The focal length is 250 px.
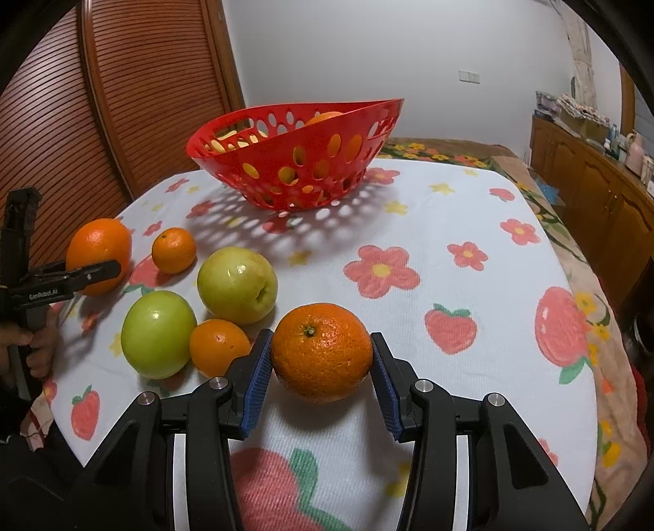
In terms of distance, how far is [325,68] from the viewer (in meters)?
1.532

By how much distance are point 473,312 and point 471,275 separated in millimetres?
34

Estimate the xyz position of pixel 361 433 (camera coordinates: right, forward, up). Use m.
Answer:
(0.020, 0.103, -0.079)

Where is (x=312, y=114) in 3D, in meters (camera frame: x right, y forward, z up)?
(-0.013, 0.322, 0.232)

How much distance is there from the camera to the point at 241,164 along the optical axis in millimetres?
175

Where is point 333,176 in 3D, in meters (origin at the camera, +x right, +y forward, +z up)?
(0.011, 0.208, 0.082)

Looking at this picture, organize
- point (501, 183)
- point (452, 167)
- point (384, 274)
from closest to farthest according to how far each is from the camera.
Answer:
point (384, 274), point (501, 183), point (452, 167)

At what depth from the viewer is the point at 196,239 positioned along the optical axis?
252 millimetres

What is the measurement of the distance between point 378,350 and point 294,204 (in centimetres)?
17.7

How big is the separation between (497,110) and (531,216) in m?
2.016

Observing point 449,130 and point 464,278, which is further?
point 449,130

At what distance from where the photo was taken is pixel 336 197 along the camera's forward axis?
0.822 feet

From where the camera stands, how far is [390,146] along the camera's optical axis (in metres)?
1.150

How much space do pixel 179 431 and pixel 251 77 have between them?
8.108ft

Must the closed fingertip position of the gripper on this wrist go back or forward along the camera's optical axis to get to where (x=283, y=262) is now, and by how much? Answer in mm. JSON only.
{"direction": "forward", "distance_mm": 74}

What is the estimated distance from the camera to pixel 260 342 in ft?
0.344

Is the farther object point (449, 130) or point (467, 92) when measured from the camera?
point (449, 130)

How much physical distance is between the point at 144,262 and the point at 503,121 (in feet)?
7.677

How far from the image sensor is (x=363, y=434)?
0.102 m

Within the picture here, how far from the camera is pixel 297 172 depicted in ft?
0.625

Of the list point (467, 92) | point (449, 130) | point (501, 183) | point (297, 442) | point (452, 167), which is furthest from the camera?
point (449, 130)

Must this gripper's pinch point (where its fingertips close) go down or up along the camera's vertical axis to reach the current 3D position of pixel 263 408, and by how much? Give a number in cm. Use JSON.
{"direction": "down", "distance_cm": 3.8}

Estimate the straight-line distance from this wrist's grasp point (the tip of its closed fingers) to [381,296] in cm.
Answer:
5.6

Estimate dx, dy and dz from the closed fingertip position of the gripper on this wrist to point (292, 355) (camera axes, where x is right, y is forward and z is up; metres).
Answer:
(-0.012, -0.035, 0.003)

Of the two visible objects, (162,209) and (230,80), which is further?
(230,80)

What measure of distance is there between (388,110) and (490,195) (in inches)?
6.53

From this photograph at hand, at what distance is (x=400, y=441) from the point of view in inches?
2.50
